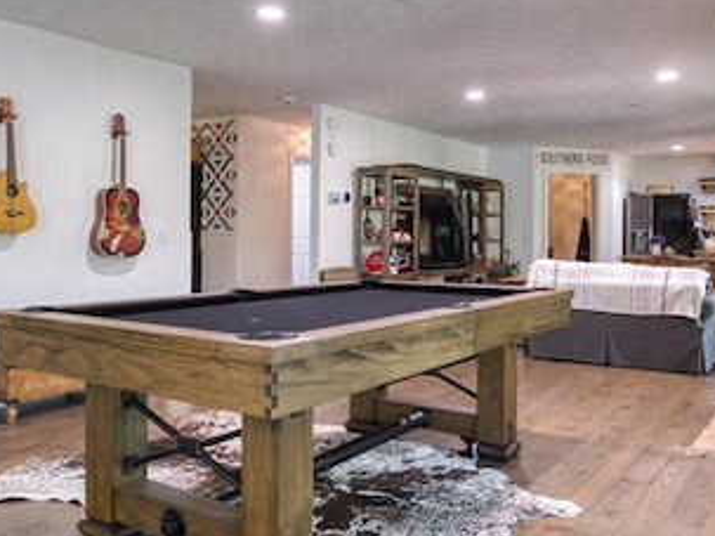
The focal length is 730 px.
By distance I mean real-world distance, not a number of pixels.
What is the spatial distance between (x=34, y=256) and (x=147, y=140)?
3.81 ft

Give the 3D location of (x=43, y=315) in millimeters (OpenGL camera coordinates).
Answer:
(-1036, -152, -2449)

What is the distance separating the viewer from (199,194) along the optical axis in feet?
27.0

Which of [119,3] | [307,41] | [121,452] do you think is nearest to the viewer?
[121,452]

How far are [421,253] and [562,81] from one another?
281cm

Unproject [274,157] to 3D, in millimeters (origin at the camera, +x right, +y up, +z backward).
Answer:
(-923, 1254, -8183)

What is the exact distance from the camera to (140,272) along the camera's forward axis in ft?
17.3

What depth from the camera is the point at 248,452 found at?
7.11 feet

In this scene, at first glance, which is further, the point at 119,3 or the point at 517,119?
the point at 517,119

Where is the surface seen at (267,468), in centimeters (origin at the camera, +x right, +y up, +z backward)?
(-26, -57, -214)

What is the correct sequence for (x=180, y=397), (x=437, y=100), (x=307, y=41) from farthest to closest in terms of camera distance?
(x=437, y=100)
(x=307, y=41)
(x=180, y=397)

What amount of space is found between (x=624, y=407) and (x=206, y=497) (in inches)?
111

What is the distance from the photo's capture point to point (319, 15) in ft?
13.7

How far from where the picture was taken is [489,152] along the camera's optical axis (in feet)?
34.6

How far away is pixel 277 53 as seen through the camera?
5055 mm

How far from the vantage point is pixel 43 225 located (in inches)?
183

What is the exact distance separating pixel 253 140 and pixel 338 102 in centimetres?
136

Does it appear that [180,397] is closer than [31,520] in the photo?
Yes

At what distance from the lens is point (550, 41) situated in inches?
186

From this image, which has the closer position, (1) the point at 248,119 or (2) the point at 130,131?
(2) the point at 130,131

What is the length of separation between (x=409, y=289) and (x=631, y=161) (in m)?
8.87

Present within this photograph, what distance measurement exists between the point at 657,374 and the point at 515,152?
17.9ft

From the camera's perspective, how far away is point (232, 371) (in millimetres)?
1854
